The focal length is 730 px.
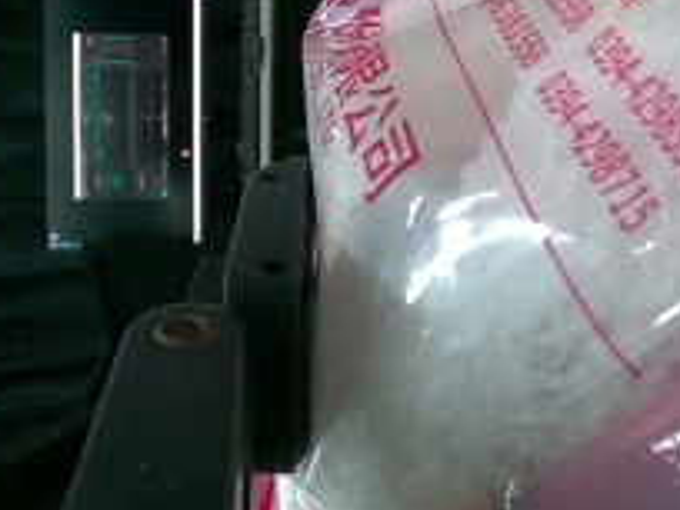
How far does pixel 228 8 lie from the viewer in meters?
1.77

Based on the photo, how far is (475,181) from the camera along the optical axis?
0.280 ft

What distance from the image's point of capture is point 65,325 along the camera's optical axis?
211.0cm

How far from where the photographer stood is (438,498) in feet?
0.25

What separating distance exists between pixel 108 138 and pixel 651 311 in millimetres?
1754

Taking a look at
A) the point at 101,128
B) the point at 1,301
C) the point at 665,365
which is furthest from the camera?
the point at 1,301

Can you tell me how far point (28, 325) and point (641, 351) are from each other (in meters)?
2.25

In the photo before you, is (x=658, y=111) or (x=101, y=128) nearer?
(x=658, y=111)

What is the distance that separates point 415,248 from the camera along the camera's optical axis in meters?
0.09

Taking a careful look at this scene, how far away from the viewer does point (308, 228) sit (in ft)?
0.38

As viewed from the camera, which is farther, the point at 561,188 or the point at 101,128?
the point at 101,128

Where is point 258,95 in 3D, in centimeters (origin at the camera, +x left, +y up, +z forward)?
(16.1, 31.8, 142.4)

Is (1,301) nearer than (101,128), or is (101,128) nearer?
(101,128)

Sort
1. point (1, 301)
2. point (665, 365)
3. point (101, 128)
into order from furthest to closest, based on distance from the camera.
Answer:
1. point (1, 301)
2. point (101, 128)
3. point (665, 365)

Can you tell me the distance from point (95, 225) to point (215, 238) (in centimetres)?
28.6

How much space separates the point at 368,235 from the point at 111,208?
5.654ft

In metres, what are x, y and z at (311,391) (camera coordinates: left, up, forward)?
(0.003, -0.017, 0.091)

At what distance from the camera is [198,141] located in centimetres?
171.5

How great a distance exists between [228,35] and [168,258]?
57.5 cm

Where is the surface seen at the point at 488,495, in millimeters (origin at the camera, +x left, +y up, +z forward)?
(-15, -23, 72)

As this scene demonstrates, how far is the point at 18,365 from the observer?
2.12 meters

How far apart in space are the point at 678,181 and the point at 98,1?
5.881ft

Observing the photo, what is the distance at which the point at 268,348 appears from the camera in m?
0.09
